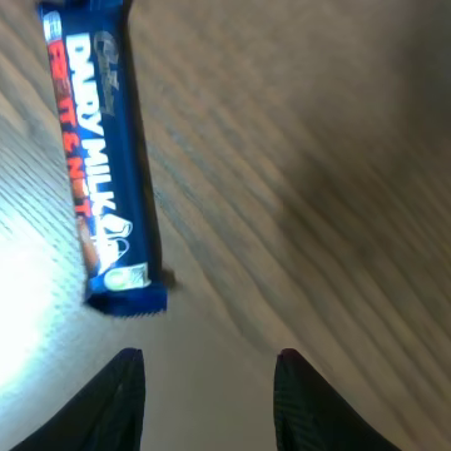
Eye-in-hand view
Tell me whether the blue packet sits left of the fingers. yes
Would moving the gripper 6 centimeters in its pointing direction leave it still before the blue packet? yes
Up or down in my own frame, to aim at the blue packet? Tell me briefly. Up, in the camera frame.
